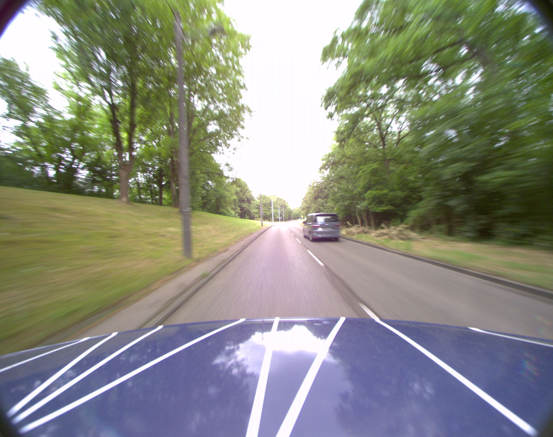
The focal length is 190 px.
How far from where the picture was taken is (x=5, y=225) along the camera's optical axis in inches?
221

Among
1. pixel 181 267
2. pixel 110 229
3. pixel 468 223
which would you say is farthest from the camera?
pixel 468 223

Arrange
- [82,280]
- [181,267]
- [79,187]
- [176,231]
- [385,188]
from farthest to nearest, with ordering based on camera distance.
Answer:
[79,187]
[385,188]
[176,231]
[181,267]
[82,280]

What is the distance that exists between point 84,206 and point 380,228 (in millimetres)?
19836

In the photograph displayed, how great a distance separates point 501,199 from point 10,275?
15.0 meters

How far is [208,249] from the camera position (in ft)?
33.2

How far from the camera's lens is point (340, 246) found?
1145 centimetres

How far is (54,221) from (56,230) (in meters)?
1.13

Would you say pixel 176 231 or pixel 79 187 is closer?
pixel 176 231

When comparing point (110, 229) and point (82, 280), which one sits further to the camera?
point (110, 229)

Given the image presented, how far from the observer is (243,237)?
1684cm

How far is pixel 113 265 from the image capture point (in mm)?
5499

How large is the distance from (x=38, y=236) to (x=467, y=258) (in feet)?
43.0

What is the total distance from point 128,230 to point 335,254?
9.50m

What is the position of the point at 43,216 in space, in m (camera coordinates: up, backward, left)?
(0.17, -7.17, 8.64)

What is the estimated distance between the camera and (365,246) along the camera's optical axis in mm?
10410

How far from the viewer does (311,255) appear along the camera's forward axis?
8869mm

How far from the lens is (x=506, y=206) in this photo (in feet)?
26.3

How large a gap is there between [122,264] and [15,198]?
24.0 ft

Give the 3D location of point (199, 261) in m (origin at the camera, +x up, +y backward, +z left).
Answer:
(-1.60, -7.69, 3.10)

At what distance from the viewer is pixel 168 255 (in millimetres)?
7479

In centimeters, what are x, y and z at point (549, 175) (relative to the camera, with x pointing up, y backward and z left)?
(130, -562, -787)

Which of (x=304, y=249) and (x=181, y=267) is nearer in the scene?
(x=181, y=267)
